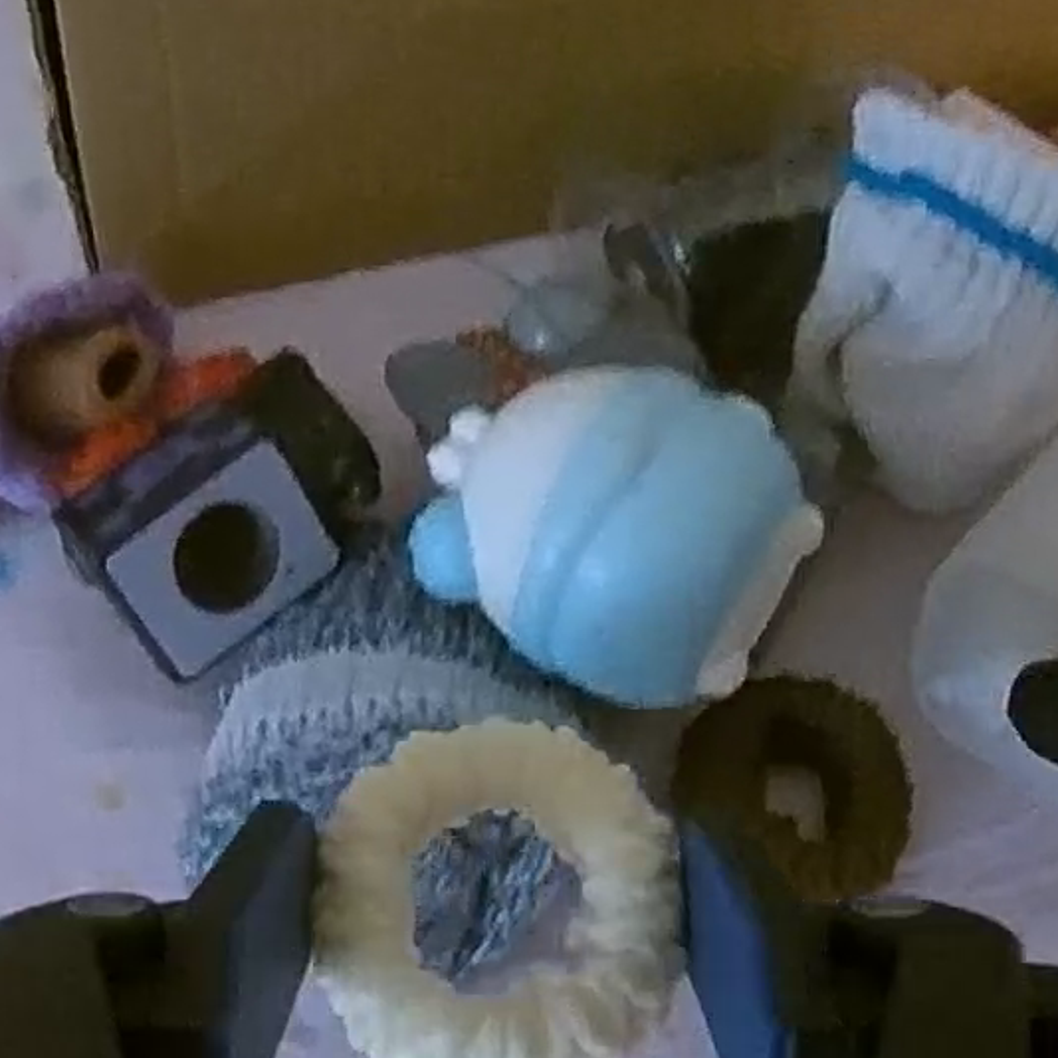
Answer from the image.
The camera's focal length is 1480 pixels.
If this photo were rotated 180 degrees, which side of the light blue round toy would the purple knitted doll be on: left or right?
right
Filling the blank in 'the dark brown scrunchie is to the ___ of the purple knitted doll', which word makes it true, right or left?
right
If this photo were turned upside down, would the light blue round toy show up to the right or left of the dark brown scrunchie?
right
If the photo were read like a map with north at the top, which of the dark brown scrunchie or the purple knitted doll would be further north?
the purple knitted doll
